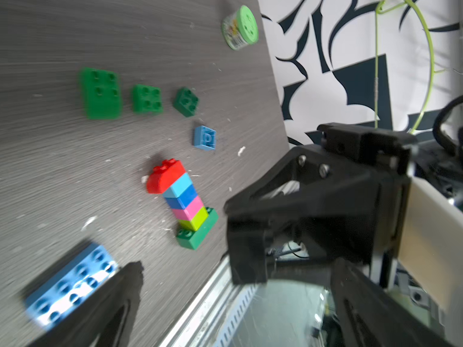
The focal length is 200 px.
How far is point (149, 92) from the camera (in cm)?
26.4
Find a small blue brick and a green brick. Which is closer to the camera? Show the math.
Small blue brick: at (204, 134), depth ≈ 34.4 cm
Green brick: at (100, 81), depth ≈ 21.8 cm
Comparison: 21.8 < 34.4
Closer: green brick
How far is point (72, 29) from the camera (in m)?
0.219
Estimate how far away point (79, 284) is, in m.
0.189
